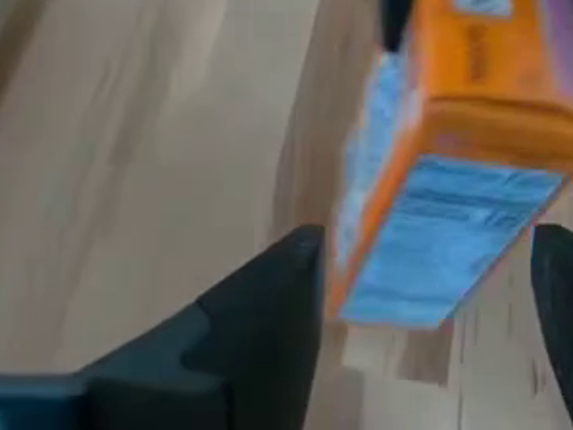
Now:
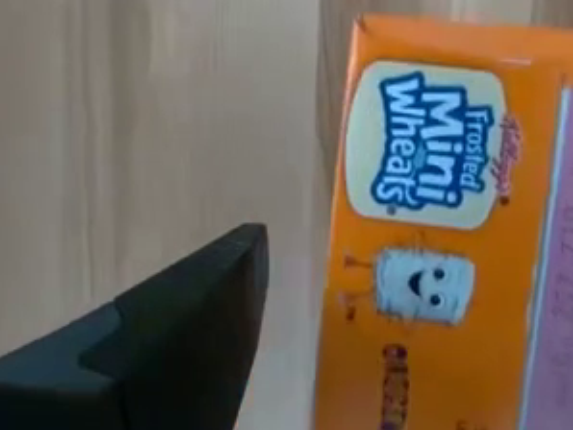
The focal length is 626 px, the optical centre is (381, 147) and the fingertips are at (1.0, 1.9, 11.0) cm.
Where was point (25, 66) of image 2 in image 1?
[60, 94]
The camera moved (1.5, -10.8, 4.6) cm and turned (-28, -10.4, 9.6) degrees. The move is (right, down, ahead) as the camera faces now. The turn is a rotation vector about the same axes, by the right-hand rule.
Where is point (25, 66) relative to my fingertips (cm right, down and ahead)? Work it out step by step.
Match in image 1: (60, 94)
Lens distortion: small
Corrected for the turn = (60, 94) rotated by (28, 10.4, -9.6) degrees = (126, -182)
Parallax in y = -182 - 66 = -248 px
Pixels from centre = -182 - 147 = -329 px
Depth = (focal length * move down - pixels from centre * move ahead) / parallax = (626 * (-10.8) - (-329) * 4.6) / (-248) = (-6760.8 - (-1513.4)) / (-248) = -5247.4 / (-248) = 21.2 cm
Right of the camera ≈ -12.2 cm
Down from the camera ≈ -2.8 cm
From the fingertips = (right, down, depth) - fingertips = (-12.2, -2.8, 21.2) - (1.0, 1.9, 11.0) = (-13.2, -4.7, 10.2) cm
Between the fingers? no
